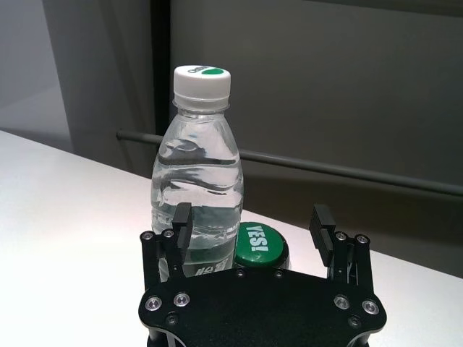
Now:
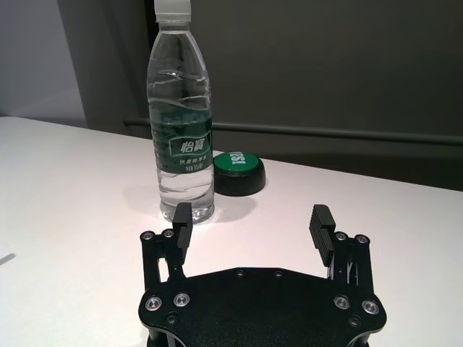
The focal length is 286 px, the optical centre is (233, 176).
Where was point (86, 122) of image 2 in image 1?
[71, 143]
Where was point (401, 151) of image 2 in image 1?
[419, 189]
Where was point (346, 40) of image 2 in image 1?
[376, 66]
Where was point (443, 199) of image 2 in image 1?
out of view
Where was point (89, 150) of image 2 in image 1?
[70, 190]
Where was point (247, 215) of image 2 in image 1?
hidden
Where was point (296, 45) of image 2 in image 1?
[319, 65]
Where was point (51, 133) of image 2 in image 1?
[27, 156]
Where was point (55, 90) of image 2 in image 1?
[35, 103]
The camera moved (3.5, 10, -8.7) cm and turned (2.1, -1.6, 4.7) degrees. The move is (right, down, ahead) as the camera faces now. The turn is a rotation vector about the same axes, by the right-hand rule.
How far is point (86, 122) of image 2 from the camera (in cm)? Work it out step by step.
In image 1: (71, 143)
Lens distortion: small
With the camera's turn undone = (71, 143) rotated by (-2.1, 1.6, -4.7) degrees = (80, 167)
Shift in y = 167 - 122 = 45 px
Pixels from centre = 167 - 176 = -9 px
Depth = (focal length * move down - pixels from centre * move ahead) / shift = (286 * 10 - (-9) * (-8.7)) / 45 = (2860 - 78.3) / 45 = 2781.7 / 45 = 61.8 cm
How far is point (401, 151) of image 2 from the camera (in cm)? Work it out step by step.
In image 1: (419, 189)
Lens distortion: small
With the camera's turn undone = (419, 189) rotated by (-2.1, 1.6, -4.7) degrees = (432, 184)
Shift in y = 184 - 151 = 33 px
Pixels from centre = 184 - 176 = 8 px
Depth = (focal length * move down - pixels from centre * move ahead) / shift = (286 * 10 - 8 * (-8.7)) / 33 = (2860 - (-69.6)) / 33 = 2929.6 / 33 = 88.8 cm
